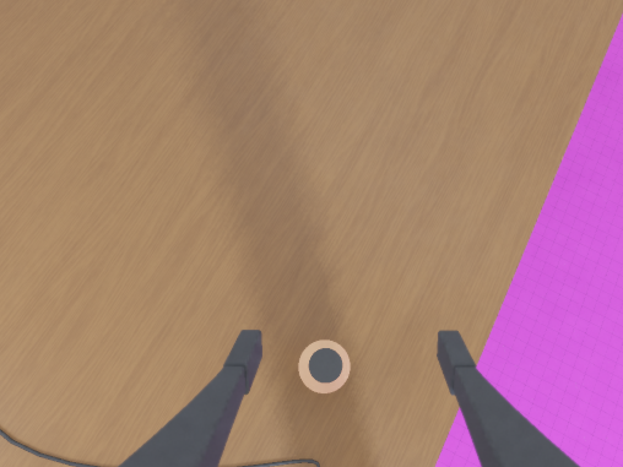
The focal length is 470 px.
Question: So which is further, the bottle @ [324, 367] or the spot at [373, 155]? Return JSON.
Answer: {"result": "spot at [373, 155]"}

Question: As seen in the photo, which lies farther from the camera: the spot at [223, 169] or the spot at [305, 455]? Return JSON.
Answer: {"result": "spot at [223, 169]"}

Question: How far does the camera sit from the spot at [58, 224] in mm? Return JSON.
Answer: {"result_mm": 604}

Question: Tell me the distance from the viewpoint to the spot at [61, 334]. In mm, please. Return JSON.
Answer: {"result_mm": 566}

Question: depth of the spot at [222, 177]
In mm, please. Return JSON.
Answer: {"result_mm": 622}

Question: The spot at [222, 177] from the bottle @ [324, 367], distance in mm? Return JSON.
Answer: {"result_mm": 310}

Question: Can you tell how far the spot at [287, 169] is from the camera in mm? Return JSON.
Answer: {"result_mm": 625}

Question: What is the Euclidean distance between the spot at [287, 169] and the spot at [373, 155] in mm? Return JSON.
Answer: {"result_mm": 117}

